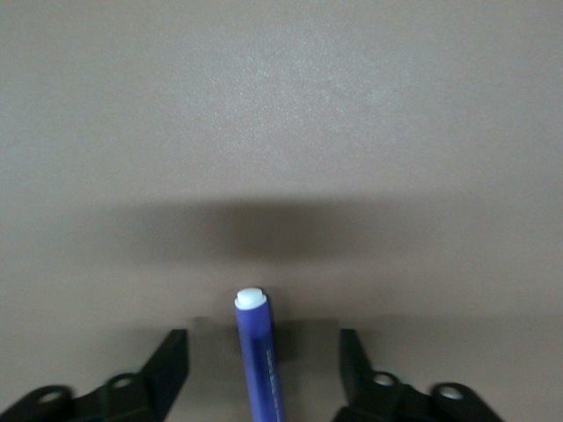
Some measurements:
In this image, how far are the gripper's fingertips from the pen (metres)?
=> 0.007 metres
